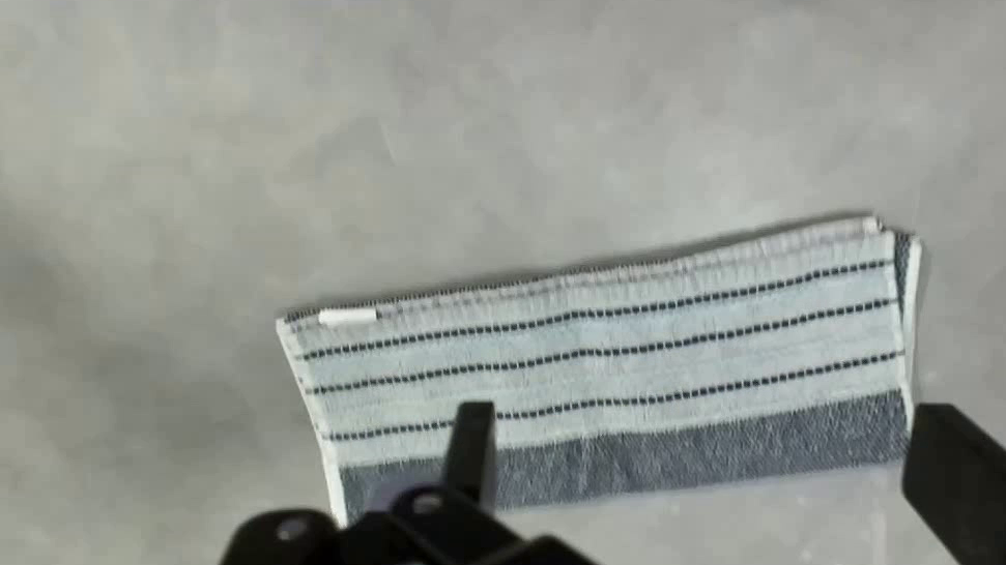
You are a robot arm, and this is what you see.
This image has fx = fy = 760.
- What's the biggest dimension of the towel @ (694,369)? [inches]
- 16.7 inches.
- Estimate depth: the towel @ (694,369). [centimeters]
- 51.3 centimeters.
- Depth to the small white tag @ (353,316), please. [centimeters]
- 52.0 centimeters.
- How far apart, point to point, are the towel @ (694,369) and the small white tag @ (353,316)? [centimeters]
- 23.5 centimeters.
